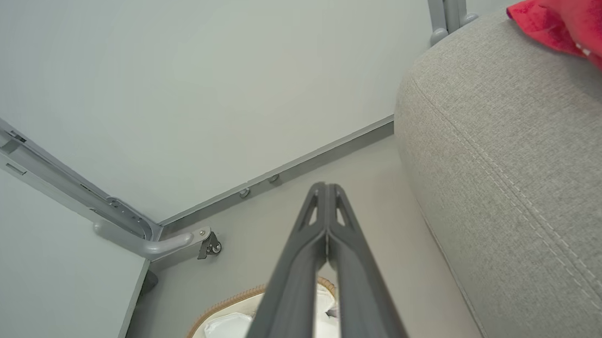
The real-world distance between the point at [471, 209] and the seat at [539, 180] is approximately 5.7 centimetres.
From where the picture was taken, the seat at [539, 180] is about 16.5 centimetres away.
The extra depth of the point at [396, 7] over the point at [471, 209] is 30.5 centimetres.
Along the camera's viewing axis, the point at [119, 191] is 76.8 centimetres out.
The camera sees the point at [376, 155] at a depth of 71.4 centimetres.
